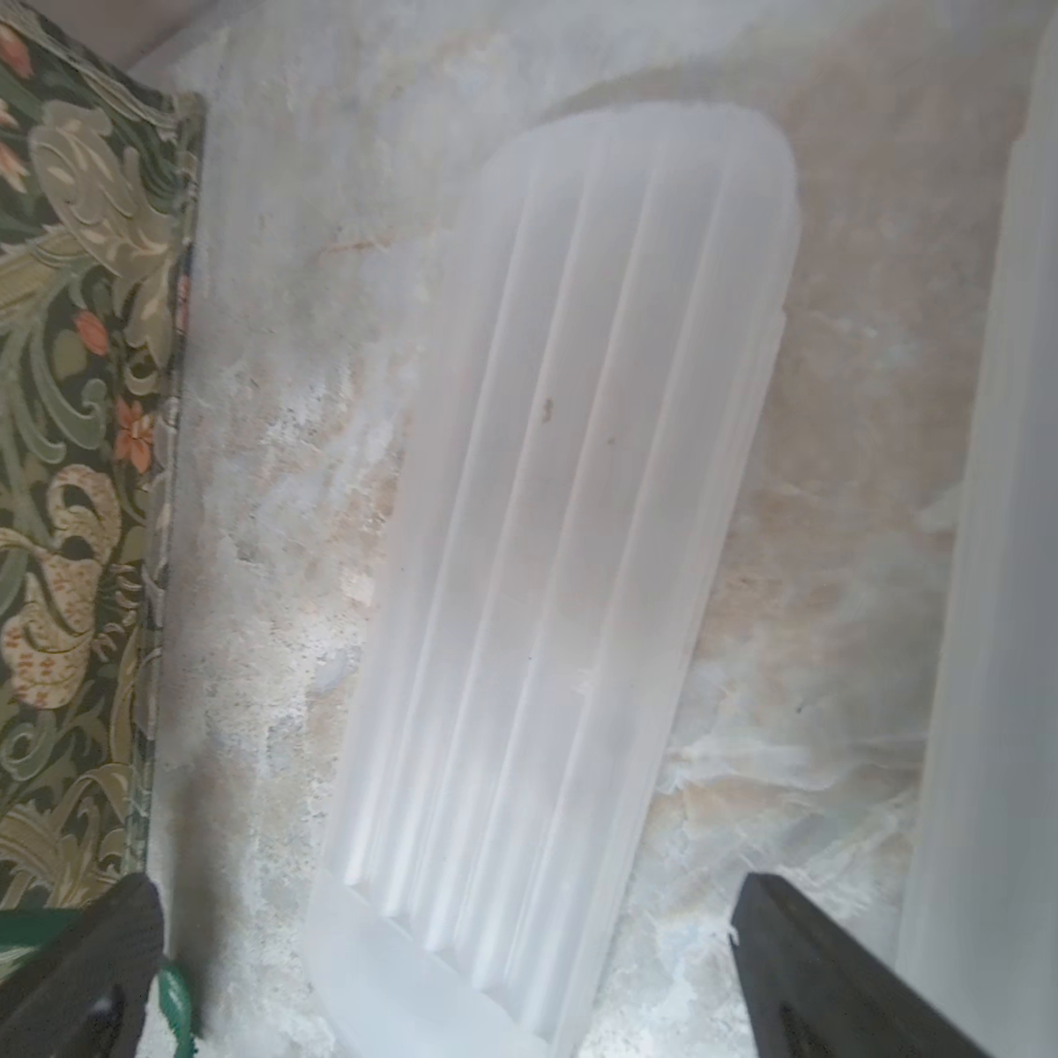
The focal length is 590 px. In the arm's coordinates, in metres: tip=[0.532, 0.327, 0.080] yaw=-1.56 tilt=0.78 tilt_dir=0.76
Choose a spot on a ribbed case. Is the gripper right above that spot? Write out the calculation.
Ribbed case: pixel (548, 566)
Going straight down, the gripper lands at: (586, 797)
Gap right in the picture ≈ -0.009 m
Gap up in the picture ≈ 0.052 m
Picture right, in the arm's axes = (cos(yaw), sin(yaw)) = (cos(-1.56), sin(-1.56)) = (0.011, -1.000)
Picture up, in the arm's axes = (-sin(yaw), cos(yaw)) = (1.000, 0.011)
Move = gap right · picture right + gap up · picture up = -0.009 · (0.011, -1.000) + 0.052 · (1.000, 0.011) = (0.052, 0.010) m
Goal = tip + move = (0.532, 0.327) + (0.052, 0.010) = (0.584, 0.337) m
Distance to move = √(0.052² + 0.010²) = 0.053 m
Lined up (within 0.02 m)? 0.053 ≥ 0.02, so no
